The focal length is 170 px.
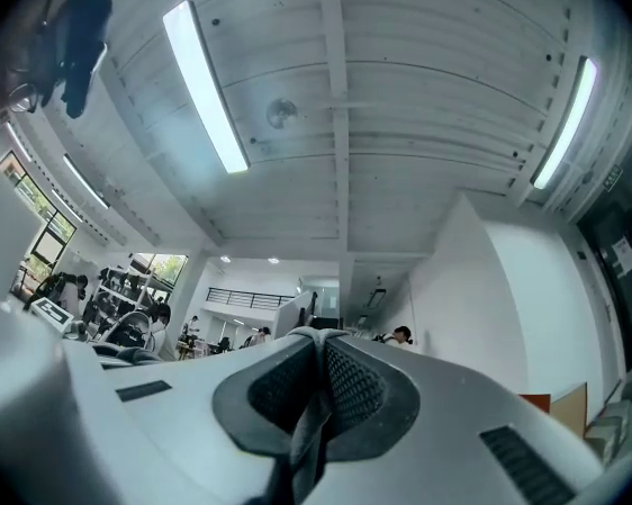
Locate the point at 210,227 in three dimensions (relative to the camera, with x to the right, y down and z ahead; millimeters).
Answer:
(-1662, -385, 2444)

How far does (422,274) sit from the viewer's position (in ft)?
7.889

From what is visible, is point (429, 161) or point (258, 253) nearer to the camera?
point (429, 161)

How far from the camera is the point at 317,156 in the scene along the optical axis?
4.680 feet

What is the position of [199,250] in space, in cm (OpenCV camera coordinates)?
(-201.1, -3.2, 263.1)

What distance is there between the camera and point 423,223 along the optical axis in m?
1.928

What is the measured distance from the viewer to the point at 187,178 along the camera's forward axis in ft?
5.618

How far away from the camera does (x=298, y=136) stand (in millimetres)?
1274

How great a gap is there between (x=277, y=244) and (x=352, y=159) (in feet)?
5.399

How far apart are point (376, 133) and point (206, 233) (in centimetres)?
257.9

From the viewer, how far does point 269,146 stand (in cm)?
137.1

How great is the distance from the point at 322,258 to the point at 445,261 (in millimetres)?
1628

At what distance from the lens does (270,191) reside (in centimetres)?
182.9

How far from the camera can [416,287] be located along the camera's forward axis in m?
2.590

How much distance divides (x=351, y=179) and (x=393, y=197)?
0.510 m

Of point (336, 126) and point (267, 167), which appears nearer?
point (336, 126)

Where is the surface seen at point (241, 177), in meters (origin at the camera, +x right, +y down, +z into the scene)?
(-0.818, -0.818, 1.685)

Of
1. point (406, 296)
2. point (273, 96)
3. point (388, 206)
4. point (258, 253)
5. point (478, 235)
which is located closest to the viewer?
point (273, 96)

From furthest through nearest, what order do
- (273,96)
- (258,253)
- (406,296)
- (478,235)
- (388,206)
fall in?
1. (406,296)
2. (258,253)
3. (388,206)
4. (478,235)
5. (273,96)

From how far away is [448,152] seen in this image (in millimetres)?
1157

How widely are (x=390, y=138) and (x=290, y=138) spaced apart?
852 millimetres

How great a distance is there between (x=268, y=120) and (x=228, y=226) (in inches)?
76.86

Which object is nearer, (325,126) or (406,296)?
(325,126)
